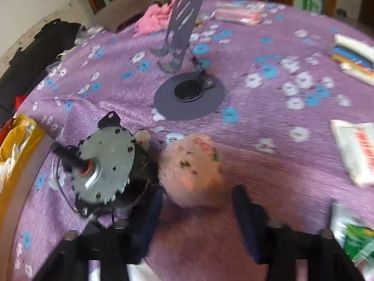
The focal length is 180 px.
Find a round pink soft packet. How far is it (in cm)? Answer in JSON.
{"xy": [192, 170], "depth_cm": 11.3}
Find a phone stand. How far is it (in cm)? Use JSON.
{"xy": [189, 96], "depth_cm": 18.7}
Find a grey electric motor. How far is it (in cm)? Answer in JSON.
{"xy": [107, 169], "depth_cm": 10.5}
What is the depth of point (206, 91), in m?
0.188
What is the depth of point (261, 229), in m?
0.076
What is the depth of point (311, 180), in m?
0.119
